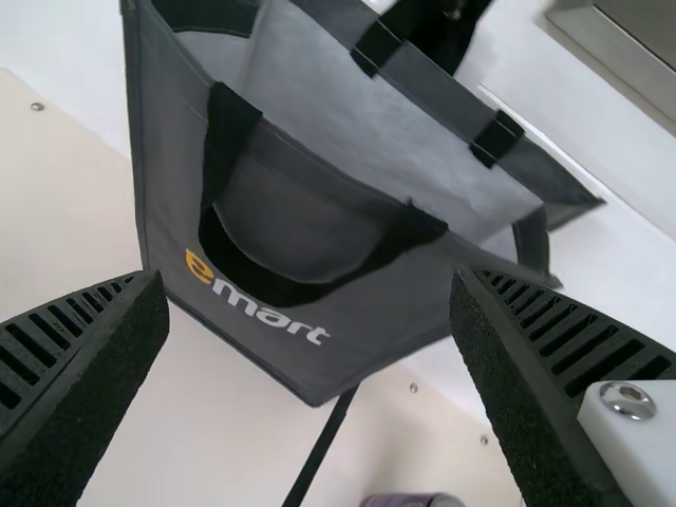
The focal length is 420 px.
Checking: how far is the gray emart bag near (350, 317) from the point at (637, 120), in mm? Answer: 381 mm.
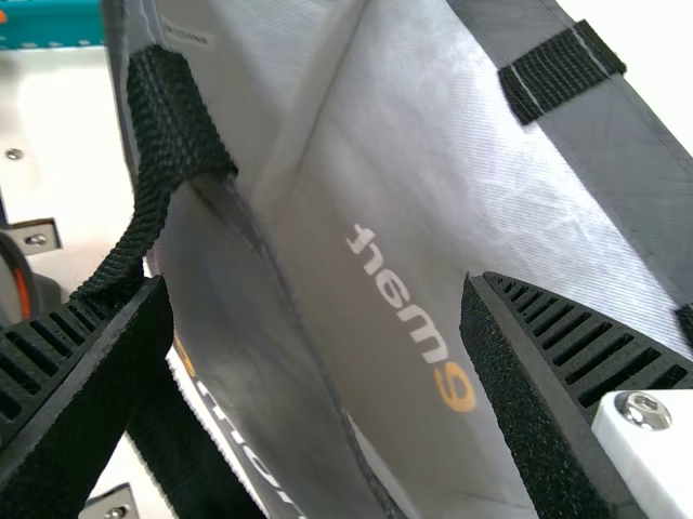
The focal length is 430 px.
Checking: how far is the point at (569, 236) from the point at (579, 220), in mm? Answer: 8 mm.
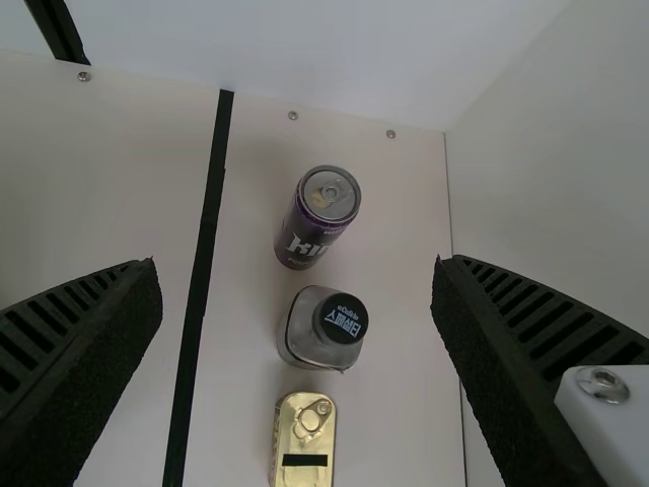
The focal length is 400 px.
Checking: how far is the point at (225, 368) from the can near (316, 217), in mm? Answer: 199 mm.
